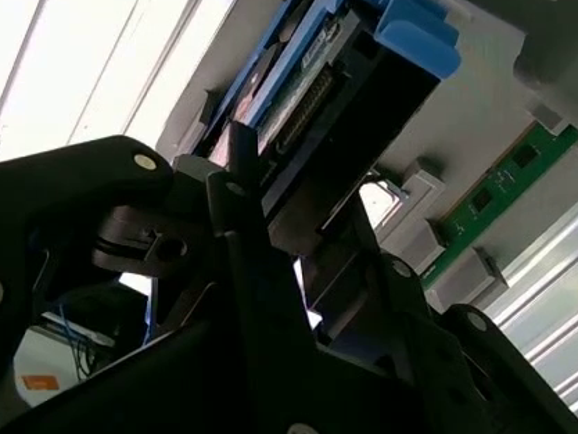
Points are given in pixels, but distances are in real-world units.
How far is the spot at <118, 189> to the spot at <78, 174>? -> About 0.8 cm.
How far is the spot at <528, 142> to the spot at <269, 268>? -> About 22.4 cm.
The spot at <118, 189> is how far from the camera? -> About 9.8 cm.
What is the distance between the camera and the spot at <65, 67>? -> About 26.8 cm.
Which one is more distant from the lens: the spot at <300, 243> or the spot at <78, 174>? -> The spot at <300, 243>.
